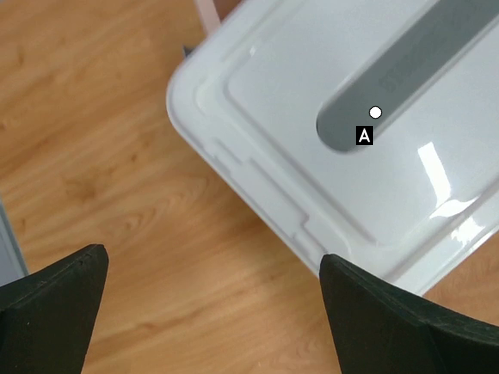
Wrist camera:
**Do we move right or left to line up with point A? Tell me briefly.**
To center on point A, the arm must translate right.

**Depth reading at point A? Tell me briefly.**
The estimated depth of point A from the camera is 238 mm.

